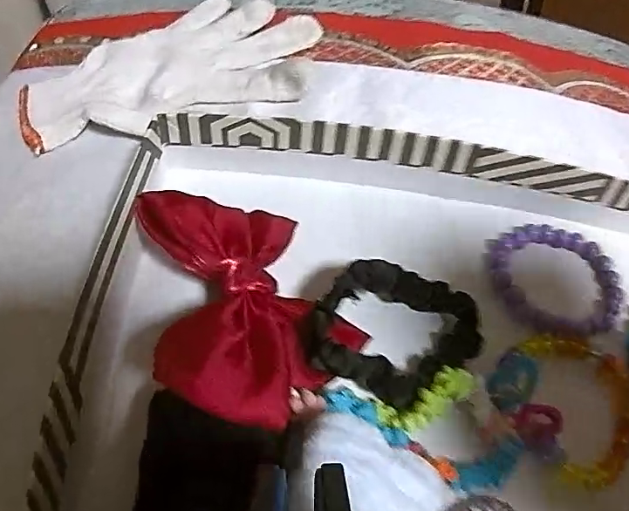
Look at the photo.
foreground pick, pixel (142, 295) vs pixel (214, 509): pixel (214, 509)
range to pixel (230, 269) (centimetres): 20.2
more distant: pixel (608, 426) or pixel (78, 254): pixel (78, 254)
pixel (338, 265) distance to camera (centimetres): 23.1
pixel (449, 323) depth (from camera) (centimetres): 21.6
